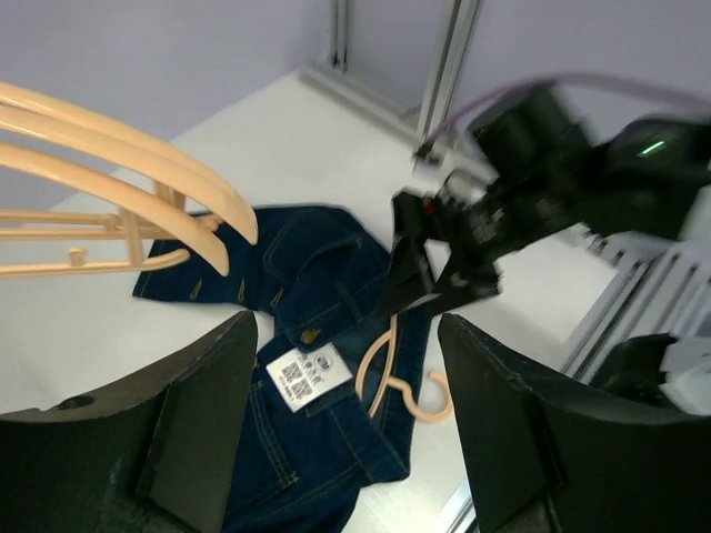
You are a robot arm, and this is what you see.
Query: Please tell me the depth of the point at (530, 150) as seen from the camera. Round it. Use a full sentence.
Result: The point at (530, 150) sits 32 cm from the camera.
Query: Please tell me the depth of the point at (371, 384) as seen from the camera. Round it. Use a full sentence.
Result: The point at (371, 384) sits 54 cm from the camera.
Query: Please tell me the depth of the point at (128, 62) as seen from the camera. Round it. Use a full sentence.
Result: The point at (128, 62) sits 62 cm from the camera.
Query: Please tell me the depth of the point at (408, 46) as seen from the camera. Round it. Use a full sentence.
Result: The point at (408, 46) sits 81 cm from the camera.
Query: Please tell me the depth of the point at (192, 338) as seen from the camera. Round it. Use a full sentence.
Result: The point at (192, 338) sits 57 cm from the camera.
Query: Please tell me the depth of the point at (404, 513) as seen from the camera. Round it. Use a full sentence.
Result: The point at (404, 513) sits 48 cm from the camera.
